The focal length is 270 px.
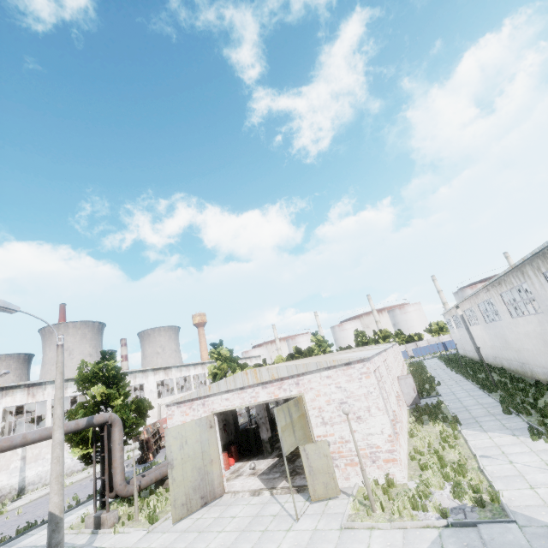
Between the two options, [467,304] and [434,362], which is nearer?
[467,304]

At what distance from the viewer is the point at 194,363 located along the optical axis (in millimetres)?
50219

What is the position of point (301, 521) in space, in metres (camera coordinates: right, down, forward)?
(1.04, 9.26, 10.27)

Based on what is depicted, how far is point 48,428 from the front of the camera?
1307 centimetres

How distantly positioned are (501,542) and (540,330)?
15940mm

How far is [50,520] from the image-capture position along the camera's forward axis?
9.74 m

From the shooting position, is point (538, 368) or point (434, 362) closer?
point (538, 368)

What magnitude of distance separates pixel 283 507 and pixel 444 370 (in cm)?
3598

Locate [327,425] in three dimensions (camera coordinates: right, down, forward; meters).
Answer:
(2.51, 7.08, 12.84)

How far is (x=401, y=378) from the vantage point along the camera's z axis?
84.4ft

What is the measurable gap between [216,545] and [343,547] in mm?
4899

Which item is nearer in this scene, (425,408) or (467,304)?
(425,408)

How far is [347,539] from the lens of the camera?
862cm

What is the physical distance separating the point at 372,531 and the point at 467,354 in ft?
152

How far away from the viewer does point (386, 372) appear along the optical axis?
18.2m

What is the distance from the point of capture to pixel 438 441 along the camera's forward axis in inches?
571

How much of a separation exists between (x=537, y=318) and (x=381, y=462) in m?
14.6

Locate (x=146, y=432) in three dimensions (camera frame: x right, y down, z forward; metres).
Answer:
(-12.80, 15.99, 27.58)

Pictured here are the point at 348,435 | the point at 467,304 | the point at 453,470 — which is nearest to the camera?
the point at 453,470

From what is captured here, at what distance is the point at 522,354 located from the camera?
22109 millimetres

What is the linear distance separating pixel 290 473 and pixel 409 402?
13.4m

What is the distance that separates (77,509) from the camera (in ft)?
59.0

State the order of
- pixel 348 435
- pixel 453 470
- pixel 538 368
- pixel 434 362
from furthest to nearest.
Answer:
pixel 434 362
pixel 538 368
pixel 348 435
pixel 453 470
